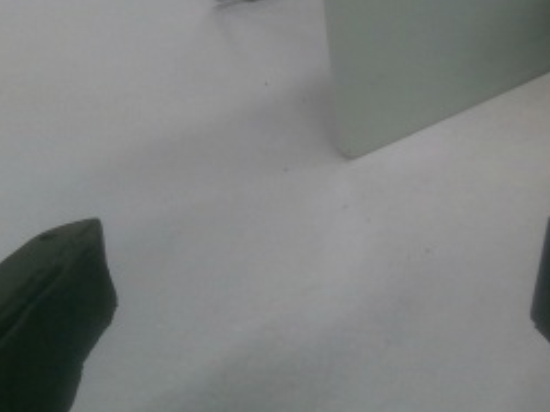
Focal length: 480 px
Is the distance from the camera to the surface at x=42, y=268 greater than the distance to the upright whiteboard located at x=478, y=33?
Options: Yes | No
No
camera to the surface at x=395, y=82 distance pls
Options: 19 cm | 10 cm
19 cm
Check whether the surface at x=526, y=312 lies at a greater depth than the surface at x=228, y=154.
Options: Yes | No
No
From the camera, how far is the surface at x=58, y=305?
Options: 4 cm | 8 cm | 14 cm | 2 cm
8 cm
depth from camera for the surface at x=548, y=347
Options: 51 cm | 15 cm | 27 cm
15 cm
